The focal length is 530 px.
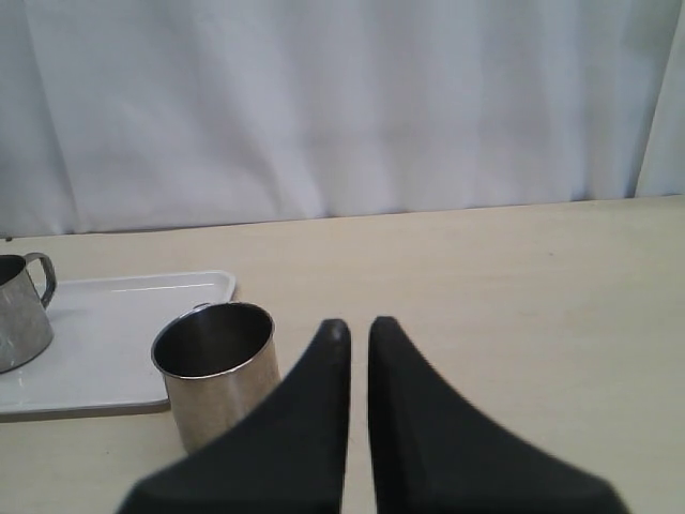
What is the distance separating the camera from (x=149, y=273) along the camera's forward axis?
623mm

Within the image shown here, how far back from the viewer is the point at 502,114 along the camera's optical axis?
0.651m

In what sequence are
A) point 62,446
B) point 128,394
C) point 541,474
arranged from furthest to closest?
point 128,394, point 62,446, point 541,474

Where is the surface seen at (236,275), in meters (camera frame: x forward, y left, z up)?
(0.600, 0.120, -0.045)

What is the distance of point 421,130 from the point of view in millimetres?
663

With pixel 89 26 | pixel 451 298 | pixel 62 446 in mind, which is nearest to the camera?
pixel 62 446

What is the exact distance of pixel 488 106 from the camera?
0.648 meters

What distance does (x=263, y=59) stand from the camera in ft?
2.068

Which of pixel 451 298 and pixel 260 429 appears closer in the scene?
pixel 260 429

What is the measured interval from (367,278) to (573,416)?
9.79 inches

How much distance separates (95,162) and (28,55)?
0.475 feet

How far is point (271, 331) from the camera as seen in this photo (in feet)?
1.201

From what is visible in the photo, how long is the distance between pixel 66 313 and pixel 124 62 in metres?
0.302

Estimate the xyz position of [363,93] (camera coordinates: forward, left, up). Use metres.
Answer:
(0.645, -0.026, 0.174)

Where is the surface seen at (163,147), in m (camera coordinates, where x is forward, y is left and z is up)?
(0.688, 0.232, 0.116)

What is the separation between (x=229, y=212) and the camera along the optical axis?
0.728 metres

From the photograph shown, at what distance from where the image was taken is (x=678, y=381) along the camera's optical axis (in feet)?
1.295

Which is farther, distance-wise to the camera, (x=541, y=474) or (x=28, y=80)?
(x=28, y=80)

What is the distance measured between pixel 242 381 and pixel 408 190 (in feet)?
1.385

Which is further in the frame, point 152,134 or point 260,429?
point 152,134

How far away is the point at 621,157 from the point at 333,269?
0.397 metres

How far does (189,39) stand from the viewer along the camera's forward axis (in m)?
0.624

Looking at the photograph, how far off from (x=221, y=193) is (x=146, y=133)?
0.119 m
